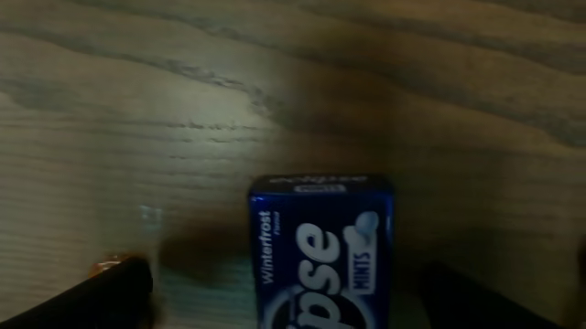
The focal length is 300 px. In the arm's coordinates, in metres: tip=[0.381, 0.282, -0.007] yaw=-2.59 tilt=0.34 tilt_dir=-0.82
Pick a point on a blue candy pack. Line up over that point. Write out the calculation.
Blue candy pack: at (322, 214)
Where the gripper would land: (292, 259)
Error right in the image ≈ 0.009 m
Error up in the image ≈ 0.022 m
Image right, in the arm's axes = (cos(yaw), sin(yaw)) = (cos(-2.59), sin(-2.59)) = (-0.852, -0.524)
Image up, in the arm's axes = (-sin(yaw), cos(yaw)) = (0.524, -0.852)
Move = error right · image right + error up · image up = 0.009 · (-0.852, -0.524) + 0.022 · (0.524, -0.852) = (0.004, -0.023) m
Target = tip + move = (0.381, 0.282) + (0.004, -0.023) = (0.385, 0.259) m
Distance to move = √(0.004² + (-0.023)²) = 0.023 m
Already lined up (within 0.02 m)? 0.023 ≥ 0.02, so no
